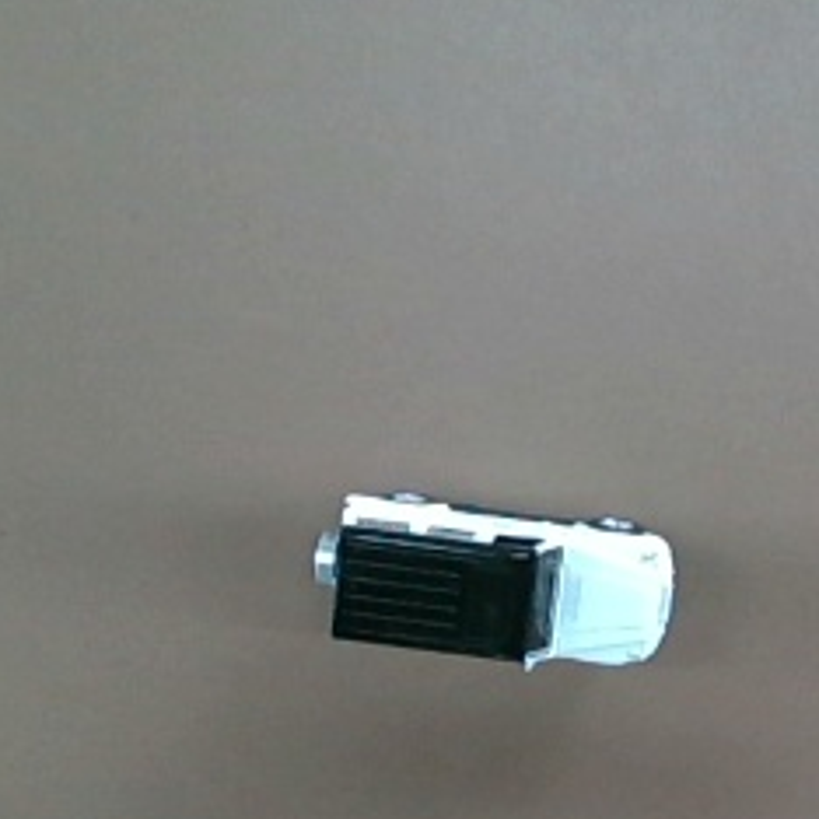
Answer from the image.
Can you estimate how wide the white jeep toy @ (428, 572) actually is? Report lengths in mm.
54 mm.

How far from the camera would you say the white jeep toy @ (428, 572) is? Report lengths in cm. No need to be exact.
48 cm.

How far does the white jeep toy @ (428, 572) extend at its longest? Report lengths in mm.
130 mm.

